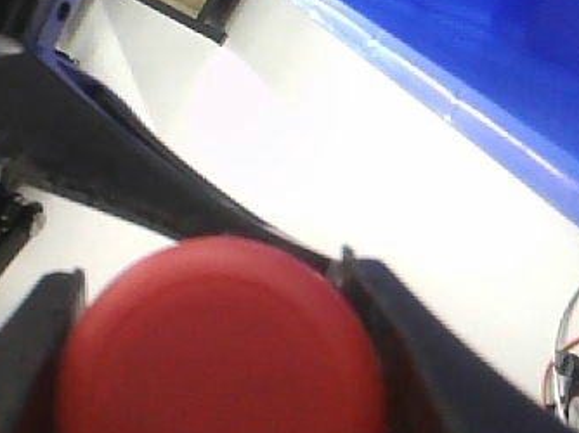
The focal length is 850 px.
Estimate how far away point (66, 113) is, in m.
0.164
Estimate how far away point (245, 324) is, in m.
0.090
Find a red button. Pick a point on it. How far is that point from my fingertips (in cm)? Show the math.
Where the fingertips would meet: pixel (214, 328), depth ≈ 11.7 cm
Red button: pixel (224, 394), depth ≈ 8.7 cm
Ahead = object depth - fingertip depth = 8.7 - 11.7 = -3.0 cm
Right of the fingertips ≈ 0.1 cm
Down from the fingertips ≈ -0.2 cm
Total distance = √(ahead² + right² + down²) = √((-3.0)² + 0.1² + (-0.2)²) = 3.0 cm
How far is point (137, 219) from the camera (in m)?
0.162
